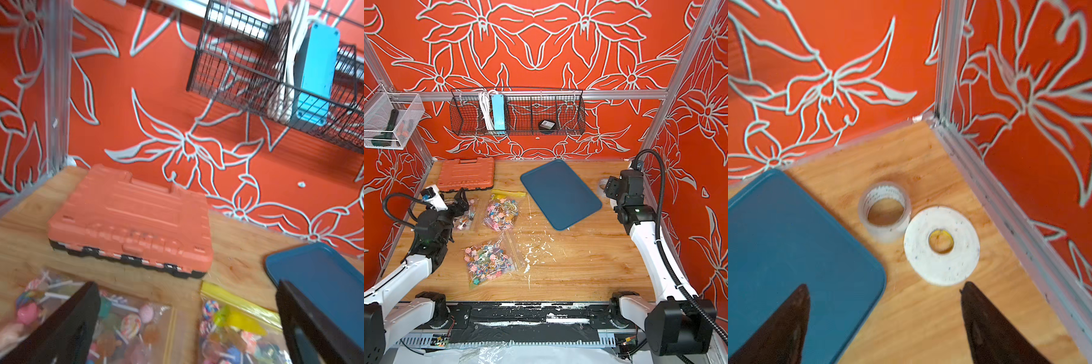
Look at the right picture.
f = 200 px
Query: Check: the tray located at <765, 245> lies to the left of the end effector?
Result: Yep
Query: Distance from the jaw tips to the tape roll located at <884, 195> along the approach axis in cm? Digits only.
Result: 28.2
Query: How far do I shift left or right to line up with the tape roll located at <884, 195> in cm? Digits only. Positive means right.
Result: -0.8
Query: What's the along-axis gap between the gripper tips and the tray located at <765, 245> in cm? Digits only.
Result: 22.9
